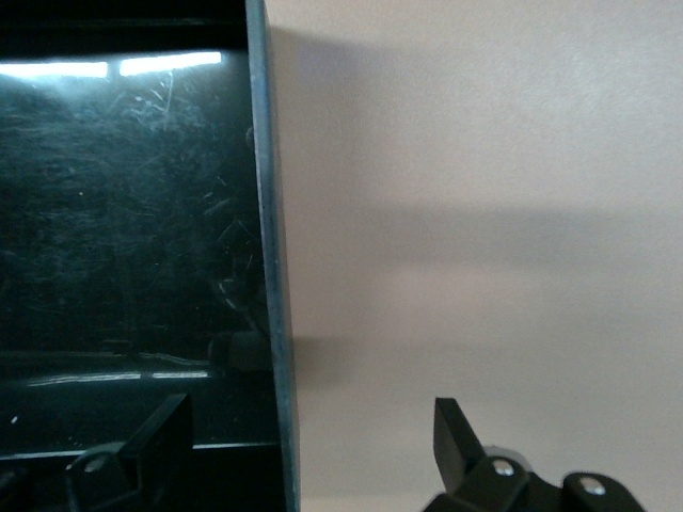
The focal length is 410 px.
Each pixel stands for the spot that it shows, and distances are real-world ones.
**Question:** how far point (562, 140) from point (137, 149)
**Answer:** approximately 19.8 centimeters

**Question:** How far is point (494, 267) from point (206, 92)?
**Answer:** approximately 16.1 centimeters

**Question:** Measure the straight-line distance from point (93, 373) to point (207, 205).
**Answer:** approximately 10.9 centimeters

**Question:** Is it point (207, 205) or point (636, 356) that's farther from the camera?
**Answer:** point (636, 356)

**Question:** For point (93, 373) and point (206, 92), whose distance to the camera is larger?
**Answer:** point (93, 373)

